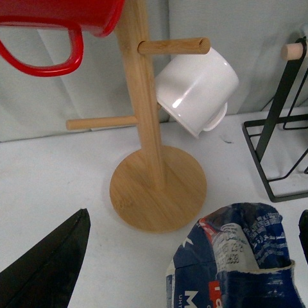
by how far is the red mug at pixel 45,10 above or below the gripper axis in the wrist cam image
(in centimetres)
Up 7.0 cm

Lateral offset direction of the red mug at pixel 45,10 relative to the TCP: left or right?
Left

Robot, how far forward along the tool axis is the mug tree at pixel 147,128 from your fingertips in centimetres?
About 13.5 cm

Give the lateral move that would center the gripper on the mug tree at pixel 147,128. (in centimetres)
Left 2.5 cm

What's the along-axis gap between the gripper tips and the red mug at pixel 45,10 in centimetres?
About 5.2 cm

